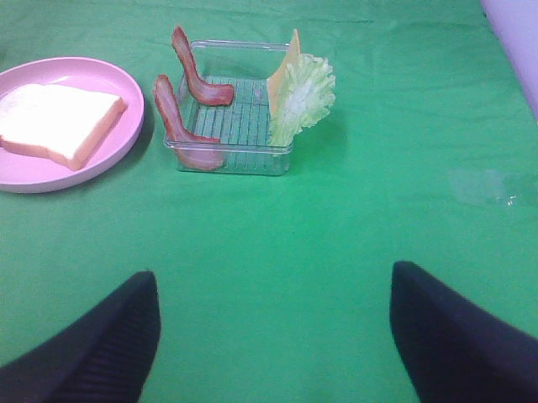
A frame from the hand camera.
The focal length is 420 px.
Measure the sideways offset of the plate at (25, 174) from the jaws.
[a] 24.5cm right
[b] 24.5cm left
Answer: [b]
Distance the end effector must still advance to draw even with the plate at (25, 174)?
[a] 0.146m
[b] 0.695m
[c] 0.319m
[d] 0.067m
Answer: [c]
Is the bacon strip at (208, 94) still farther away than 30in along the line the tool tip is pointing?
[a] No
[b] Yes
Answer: [a]
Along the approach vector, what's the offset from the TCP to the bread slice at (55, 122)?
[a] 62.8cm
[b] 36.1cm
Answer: [b]
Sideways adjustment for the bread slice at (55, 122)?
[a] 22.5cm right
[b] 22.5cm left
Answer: [b]
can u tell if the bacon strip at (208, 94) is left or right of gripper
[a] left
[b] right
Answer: [a]
